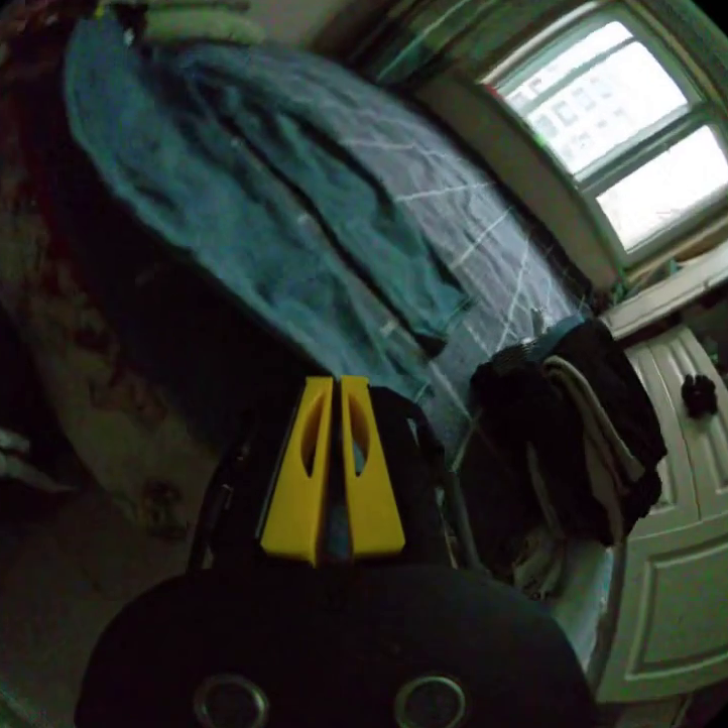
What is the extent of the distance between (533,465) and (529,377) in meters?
0.151

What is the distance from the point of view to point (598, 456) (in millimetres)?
276

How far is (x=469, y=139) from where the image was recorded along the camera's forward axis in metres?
1.505

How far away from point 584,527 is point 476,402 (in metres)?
0.269

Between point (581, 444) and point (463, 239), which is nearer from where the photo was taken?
point (581, 444)

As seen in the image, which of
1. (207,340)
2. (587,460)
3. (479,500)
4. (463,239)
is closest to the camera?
(207,340)

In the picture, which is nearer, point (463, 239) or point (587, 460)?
point (587, 460)

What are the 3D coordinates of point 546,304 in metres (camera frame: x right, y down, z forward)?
(0.691, -0.236, 0.950)

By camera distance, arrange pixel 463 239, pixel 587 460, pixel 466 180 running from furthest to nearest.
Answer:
pixel 466 180 → pixel 463 239 → pixel 587 460

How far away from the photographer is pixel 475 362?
18.68 inches

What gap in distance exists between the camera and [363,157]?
563 millimetres

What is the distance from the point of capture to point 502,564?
1.043ft

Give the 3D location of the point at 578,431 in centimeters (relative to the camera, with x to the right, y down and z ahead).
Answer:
(26.7, 7.8, 29.0)

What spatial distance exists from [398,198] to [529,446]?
1.809 ft

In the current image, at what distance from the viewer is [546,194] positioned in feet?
4.878

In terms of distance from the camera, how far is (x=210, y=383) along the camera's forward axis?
0.221m

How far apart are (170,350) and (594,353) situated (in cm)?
52.1

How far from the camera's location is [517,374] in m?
0.358

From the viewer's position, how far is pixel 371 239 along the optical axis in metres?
0.431

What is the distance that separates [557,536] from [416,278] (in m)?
0.487

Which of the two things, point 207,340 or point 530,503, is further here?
point 530,503

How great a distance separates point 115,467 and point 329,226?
0.382 metres

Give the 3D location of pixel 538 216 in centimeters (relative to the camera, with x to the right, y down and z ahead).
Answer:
(119.1, -101.8, 159.8)
